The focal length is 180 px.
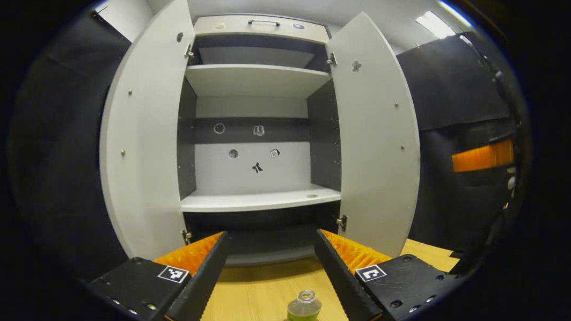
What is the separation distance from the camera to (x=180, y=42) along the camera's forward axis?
26.6 centimetres

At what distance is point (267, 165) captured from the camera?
702mm

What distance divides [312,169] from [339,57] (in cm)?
51.7

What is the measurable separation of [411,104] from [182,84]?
57.8 centimetres

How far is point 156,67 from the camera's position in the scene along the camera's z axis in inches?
7.95

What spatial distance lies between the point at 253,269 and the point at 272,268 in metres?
0.07

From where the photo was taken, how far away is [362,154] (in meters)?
0.41

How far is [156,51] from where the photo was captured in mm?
181

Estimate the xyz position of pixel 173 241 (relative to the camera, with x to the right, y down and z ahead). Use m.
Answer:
(-0.236, 0.201, 0.270)

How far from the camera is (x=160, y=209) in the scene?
24.9 centimetres

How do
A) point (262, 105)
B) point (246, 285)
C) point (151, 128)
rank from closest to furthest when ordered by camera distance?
point (151, 128)
point (246, 285)
point (262, 105)

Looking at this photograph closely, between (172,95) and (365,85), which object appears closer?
(172,95)

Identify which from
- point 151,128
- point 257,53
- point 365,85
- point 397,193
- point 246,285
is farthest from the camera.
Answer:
point 257,53

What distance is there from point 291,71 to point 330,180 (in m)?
0.44

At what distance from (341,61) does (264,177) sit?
0.57 metres

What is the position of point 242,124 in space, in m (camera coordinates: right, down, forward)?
(-0.173, -0.164, 0.661)

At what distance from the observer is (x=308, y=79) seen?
0.54m

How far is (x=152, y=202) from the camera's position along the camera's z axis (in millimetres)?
223

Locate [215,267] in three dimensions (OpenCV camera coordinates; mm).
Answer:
(-51, 93, 99)

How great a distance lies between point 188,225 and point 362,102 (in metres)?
0.61

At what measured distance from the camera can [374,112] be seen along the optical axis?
0.35 meters

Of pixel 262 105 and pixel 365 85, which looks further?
pixel 262 105
